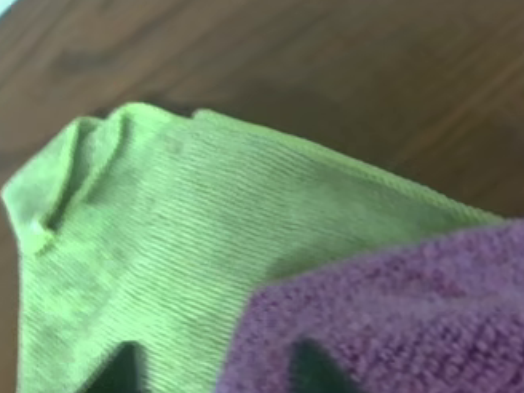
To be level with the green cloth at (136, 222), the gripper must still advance 10.1cm.
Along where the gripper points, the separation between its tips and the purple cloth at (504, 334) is 1.6cm.
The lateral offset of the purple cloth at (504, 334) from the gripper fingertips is 6.3cm to the right.
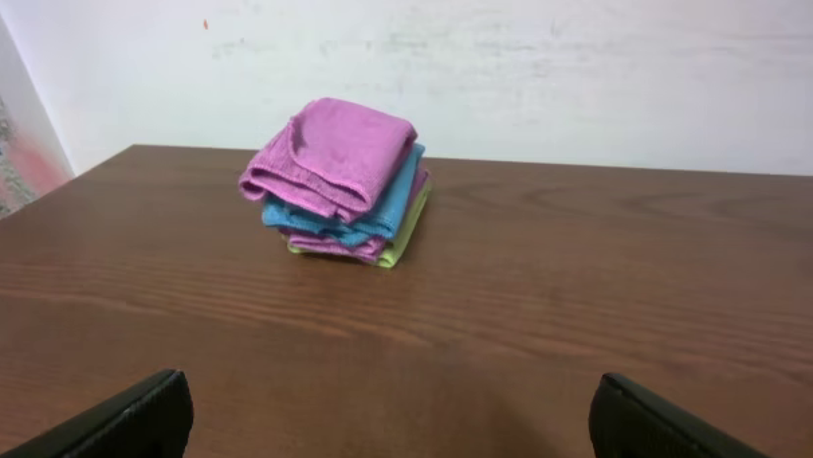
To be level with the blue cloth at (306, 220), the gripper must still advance 27.5cm.
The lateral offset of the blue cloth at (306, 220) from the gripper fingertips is 7.0cm to the left.
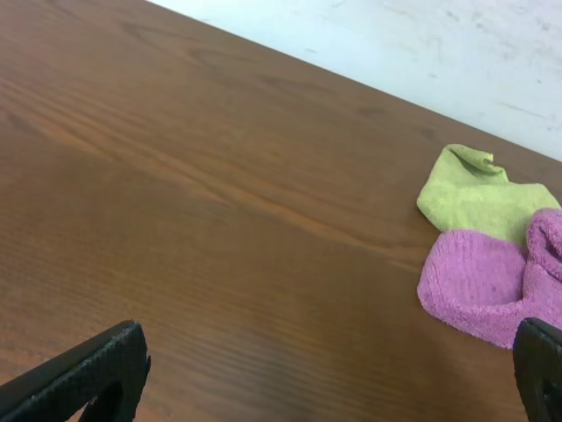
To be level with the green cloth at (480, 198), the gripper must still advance 28.7cm.
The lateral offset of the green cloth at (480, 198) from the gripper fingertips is 15.8cm to the right.
